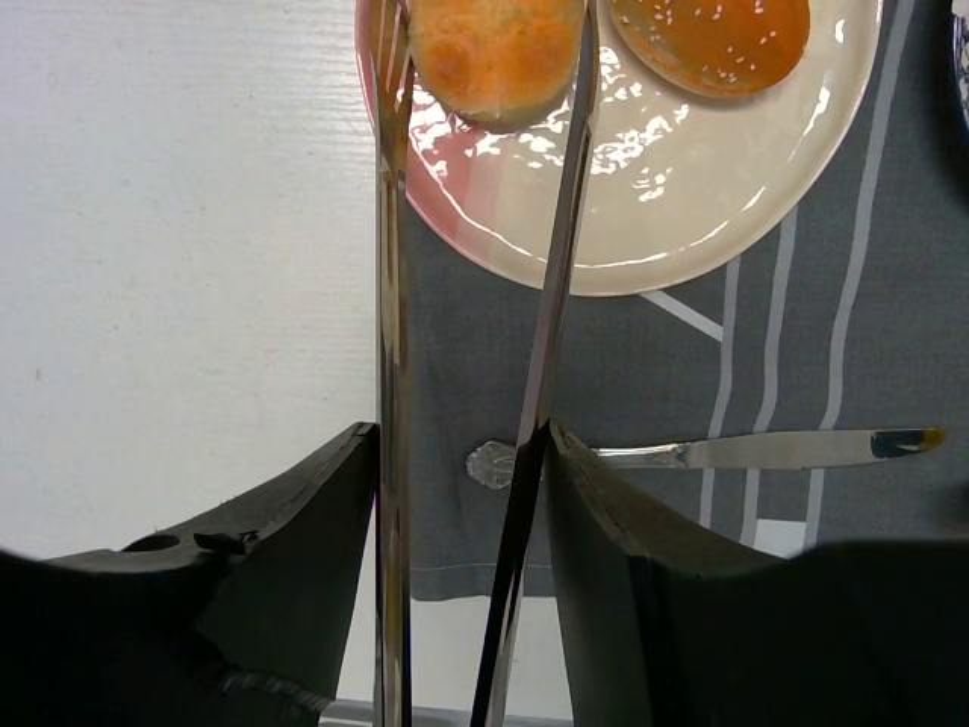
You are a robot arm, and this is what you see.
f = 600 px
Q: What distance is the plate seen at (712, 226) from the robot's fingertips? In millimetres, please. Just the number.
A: 174
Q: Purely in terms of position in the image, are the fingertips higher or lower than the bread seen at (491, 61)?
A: Lower
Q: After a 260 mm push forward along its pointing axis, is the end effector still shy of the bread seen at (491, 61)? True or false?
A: False
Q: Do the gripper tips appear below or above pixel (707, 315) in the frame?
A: Below
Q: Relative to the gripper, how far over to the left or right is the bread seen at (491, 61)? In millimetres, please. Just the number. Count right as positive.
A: 8
